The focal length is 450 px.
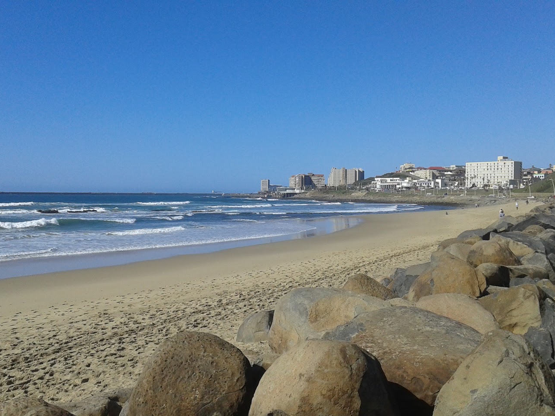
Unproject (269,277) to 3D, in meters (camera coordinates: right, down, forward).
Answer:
(-0.20, 1.83, 11.74)

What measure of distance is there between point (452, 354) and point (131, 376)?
3761mm

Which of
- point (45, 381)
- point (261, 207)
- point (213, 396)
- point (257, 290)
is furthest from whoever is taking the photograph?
point (261, 207)

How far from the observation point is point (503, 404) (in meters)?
2.33

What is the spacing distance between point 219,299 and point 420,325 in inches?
256

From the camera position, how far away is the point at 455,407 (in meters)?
2.38

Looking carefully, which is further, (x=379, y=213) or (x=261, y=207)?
(x=261, y=207)

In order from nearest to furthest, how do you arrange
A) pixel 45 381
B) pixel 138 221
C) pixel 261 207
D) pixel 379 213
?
pixel 45 381 < pixel 138 221 < pixel 379 213 < pixel 261 207

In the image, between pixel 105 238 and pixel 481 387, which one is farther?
pixel 105 238

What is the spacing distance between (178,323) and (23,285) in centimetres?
607

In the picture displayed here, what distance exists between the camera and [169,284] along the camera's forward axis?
37.3 feet

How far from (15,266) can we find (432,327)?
14301mm

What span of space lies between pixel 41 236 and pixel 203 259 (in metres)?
11.3

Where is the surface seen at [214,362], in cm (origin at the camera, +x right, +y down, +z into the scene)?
(-42, 101, 294)

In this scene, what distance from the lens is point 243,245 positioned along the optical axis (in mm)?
20052

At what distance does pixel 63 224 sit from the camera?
30.3 m

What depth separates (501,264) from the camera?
6678 mm

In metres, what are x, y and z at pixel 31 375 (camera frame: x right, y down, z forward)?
(-2.98, 2.03, 5.35)

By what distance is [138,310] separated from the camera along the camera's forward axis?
8530mm

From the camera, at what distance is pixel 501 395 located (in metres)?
2.33

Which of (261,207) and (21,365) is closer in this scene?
(21,365)

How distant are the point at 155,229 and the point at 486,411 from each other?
2577cm

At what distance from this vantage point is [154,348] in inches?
242
